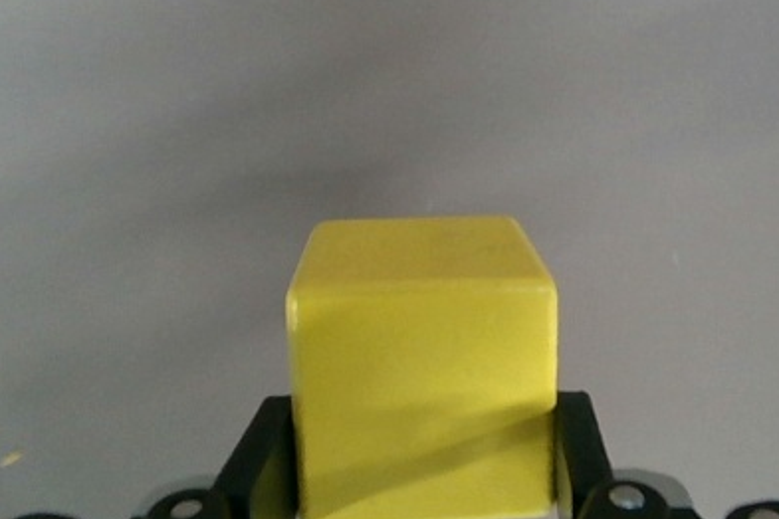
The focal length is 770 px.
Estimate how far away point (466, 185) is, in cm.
32.6
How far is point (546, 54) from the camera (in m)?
0.311
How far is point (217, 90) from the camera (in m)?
0.307
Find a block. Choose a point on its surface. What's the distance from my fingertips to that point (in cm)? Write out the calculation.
Where the fingertips would meet: pixel (426, 430), depth ≈ 16.4 cm
Block: pixel (423, 367), depth ≈ 13.9 cm
Forward = object depth - fingertip depth = 13.9 - 16.4 = -2.5 cm
Right of the fingertips ≈ 0.1 cm
Down from the fingertips ≈ -2.1 cm
Total distance = sqrt(forward^2 + right^2 + down^2) = sqrt((-2.5)^2 + 0.1^2 + (-2.1)^2) = 3.3 cm
